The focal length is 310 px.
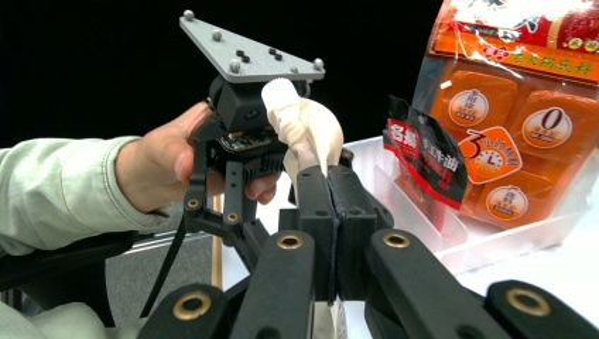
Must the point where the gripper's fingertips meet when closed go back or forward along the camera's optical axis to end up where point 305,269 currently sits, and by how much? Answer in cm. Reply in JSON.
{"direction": "back", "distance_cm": 5.1}

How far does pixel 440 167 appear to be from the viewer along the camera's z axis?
10.02 inches

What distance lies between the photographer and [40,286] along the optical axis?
14.08 inches

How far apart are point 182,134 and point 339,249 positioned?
0.167m

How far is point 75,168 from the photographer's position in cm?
27.5

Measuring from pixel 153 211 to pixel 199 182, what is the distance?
0.147m

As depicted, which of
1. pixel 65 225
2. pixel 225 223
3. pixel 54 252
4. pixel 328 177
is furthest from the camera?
pixel 54 252

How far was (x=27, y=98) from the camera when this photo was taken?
30.85 inches

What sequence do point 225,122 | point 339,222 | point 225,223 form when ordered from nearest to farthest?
point 339,222 → point 225,223 → point 225,122

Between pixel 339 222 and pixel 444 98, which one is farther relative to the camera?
pixel 444 98

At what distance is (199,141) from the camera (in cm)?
19.7

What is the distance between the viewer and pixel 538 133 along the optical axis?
0.283 metres

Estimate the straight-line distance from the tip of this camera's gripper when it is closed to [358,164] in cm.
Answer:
25.3

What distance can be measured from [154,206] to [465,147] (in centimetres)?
31.2

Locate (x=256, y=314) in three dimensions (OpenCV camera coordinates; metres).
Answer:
(-0.007, 0.024, 0.050)

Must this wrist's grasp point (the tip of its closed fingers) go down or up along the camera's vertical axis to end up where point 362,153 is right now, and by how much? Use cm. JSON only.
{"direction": "up", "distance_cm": 2.5}

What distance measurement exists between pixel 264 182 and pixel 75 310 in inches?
11.55

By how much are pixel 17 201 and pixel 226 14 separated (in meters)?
0.690

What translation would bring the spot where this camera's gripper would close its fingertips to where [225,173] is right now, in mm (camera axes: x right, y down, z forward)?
(-57, -4, 90)

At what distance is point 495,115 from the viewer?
0.297 m

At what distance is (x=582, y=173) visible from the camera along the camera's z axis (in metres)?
0.287

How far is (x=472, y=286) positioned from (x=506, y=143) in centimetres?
14.1

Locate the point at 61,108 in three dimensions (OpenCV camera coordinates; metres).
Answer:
(-0.642, -0.166, 0.824)

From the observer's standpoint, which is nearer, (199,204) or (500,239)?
(199,204)

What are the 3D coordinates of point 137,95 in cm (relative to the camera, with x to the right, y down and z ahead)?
(-46.2, -21.2, 87.5)

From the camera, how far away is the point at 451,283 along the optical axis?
0.057 meters
